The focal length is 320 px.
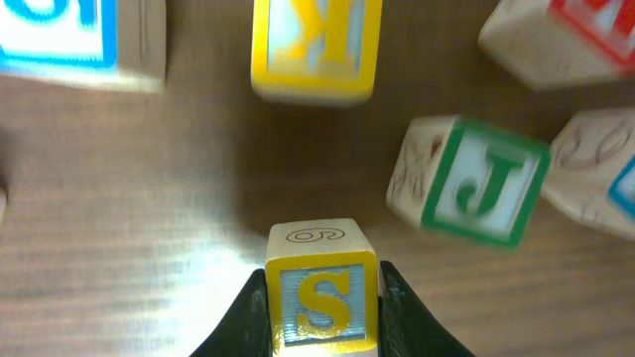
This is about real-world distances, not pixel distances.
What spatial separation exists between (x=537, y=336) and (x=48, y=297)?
0.609ft

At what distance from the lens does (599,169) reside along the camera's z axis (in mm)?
93

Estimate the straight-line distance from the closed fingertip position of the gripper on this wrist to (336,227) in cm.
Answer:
2.2

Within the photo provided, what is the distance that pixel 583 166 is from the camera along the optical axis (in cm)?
9.8

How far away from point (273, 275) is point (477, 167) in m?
0.06

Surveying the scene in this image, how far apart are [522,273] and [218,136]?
0.12 meters

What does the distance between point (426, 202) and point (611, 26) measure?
6.4 centimetres

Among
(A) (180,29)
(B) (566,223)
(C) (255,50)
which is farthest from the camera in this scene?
(B) (566,223)

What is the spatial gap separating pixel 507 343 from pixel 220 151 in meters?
0.14

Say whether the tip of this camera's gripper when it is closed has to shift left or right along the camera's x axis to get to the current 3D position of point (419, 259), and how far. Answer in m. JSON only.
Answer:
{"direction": "right", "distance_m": 0.039}

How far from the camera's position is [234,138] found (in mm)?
108

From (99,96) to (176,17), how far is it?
0.116 feet

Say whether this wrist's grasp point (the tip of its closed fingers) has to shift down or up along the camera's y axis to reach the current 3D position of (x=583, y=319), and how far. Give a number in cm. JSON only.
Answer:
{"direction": "down", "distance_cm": 2.3}

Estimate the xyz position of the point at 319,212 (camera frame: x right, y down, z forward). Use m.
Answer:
(0.002, 0.013, 0.114)

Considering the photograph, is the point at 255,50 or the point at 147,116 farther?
the point at 147,116

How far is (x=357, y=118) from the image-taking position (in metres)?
0.11

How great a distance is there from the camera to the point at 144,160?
0.350 ft

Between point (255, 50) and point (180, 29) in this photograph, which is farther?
point (180, 29)

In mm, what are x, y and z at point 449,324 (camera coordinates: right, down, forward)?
(53, 58, 125)

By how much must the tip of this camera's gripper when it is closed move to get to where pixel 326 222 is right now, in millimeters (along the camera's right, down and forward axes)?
(4, -20, 13)

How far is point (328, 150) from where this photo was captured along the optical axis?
0.11 m

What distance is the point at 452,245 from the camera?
120 mm

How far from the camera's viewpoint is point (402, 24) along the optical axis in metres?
0.11

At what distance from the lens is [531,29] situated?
8.8cm

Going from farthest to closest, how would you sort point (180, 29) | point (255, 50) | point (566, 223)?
point (566, 223) → point (180, 29) → point (255, 50)

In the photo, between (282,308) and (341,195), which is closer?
(282,308)

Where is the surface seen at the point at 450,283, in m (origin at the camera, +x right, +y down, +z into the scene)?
(0.052, 0.041, 0.122)
